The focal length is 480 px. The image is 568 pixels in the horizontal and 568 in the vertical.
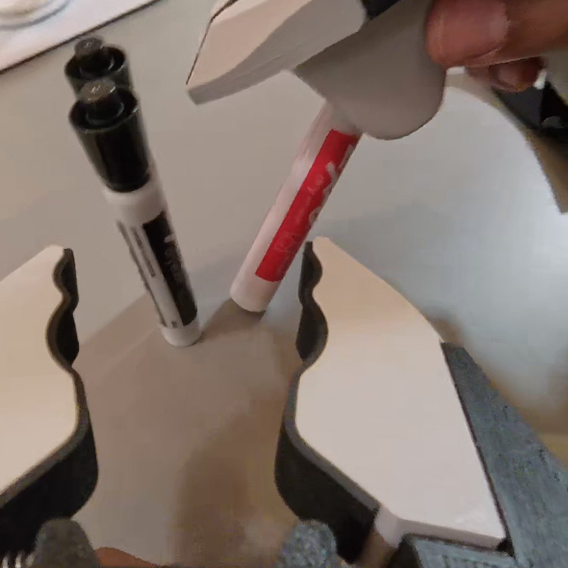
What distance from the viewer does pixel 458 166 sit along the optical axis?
0.264 m

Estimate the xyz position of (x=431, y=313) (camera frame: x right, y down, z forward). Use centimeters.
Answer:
(5.8, 1.2, 21.6)

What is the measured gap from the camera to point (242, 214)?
0.249 meters

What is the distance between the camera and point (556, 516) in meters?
0.071

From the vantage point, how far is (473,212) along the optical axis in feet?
0.811

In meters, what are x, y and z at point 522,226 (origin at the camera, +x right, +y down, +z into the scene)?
(0.103, -0.026, 0.242)

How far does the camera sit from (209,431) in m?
0.186

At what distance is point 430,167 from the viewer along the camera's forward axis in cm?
26.5

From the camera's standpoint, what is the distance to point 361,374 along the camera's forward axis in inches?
3.46

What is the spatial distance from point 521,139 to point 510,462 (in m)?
0.237

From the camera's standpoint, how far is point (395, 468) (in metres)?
0.073

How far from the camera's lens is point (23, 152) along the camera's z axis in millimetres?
280

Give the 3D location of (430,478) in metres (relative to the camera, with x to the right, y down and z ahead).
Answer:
(0.019, 0.027, 0.072)
